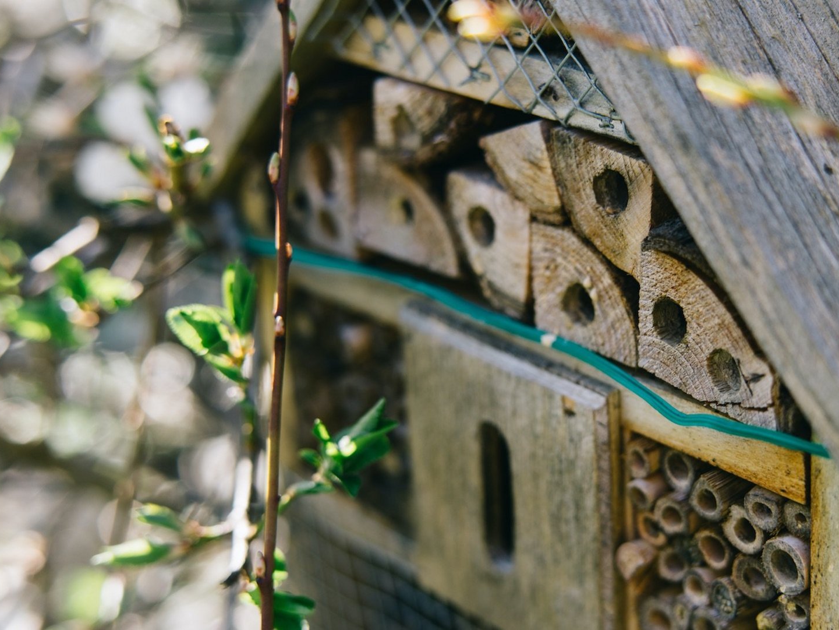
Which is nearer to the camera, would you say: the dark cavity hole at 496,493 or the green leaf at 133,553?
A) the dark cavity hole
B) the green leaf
B

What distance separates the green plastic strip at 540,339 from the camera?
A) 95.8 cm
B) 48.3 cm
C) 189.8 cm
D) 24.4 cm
B

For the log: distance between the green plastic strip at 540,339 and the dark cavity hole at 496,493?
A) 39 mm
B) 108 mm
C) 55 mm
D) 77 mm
D

